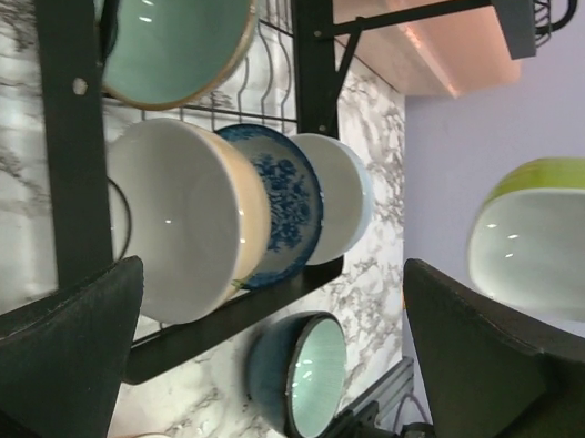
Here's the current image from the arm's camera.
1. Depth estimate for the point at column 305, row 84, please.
45.8 cm
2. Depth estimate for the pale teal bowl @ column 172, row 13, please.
26.4 cm
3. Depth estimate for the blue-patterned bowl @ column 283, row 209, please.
34.2 cm
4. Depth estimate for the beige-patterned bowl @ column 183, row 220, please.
27.6 cm
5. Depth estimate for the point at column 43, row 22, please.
22.5 cm
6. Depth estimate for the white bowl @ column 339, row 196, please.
37.7 cm
